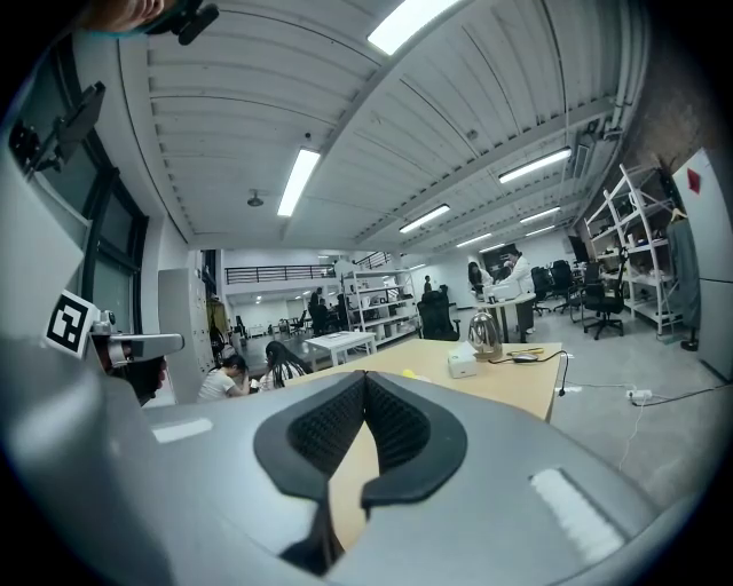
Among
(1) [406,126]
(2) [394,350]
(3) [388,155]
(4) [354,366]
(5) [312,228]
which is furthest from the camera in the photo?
(5) [312,228]

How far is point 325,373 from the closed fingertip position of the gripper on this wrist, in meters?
0.94

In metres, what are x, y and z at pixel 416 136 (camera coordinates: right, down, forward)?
(0.574, -1.743, 1.604)

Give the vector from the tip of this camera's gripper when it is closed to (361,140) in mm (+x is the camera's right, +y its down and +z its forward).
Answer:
(-57, -1682, 1485)

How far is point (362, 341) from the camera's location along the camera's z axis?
1.77 meters

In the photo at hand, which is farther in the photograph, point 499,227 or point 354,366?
point 499,227

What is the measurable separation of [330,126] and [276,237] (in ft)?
8.73

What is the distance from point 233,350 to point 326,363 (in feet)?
6.54

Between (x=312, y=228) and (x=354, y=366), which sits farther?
(x=312, y=228)

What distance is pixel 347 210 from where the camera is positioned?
3.03 m

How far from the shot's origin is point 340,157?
1802 mm

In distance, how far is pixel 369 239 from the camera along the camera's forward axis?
456.3cm

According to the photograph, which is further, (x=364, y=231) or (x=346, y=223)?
(x=364, y=231)

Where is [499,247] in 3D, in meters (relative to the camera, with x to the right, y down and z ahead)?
(4.039, -1.164, 4.442)

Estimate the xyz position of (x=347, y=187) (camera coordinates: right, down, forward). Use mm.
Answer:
(-295, -1500, 2403)

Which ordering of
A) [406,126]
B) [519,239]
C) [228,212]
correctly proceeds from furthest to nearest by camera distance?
[519,239] > [228,212] > [406,126]

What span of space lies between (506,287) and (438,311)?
1.09m

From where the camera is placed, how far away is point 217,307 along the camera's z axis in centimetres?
286.3

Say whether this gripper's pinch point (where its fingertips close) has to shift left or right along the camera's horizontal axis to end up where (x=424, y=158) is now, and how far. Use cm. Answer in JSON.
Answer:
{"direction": "right", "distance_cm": 78.6}

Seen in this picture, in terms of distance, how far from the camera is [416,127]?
4.836 feet

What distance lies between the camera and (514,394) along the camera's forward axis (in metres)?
0.36

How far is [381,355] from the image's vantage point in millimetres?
1081

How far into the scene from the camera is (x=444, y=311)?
2525 millimetres

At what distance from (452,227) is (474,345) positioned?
4.32 m

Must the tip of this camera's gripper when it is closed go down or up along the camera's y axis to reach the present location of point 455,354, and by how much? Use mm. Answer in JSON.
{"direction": "down", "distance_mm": 221}

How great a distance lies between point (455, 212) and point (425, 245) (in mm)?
1430

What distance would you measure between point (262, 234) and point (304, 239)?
909 mm
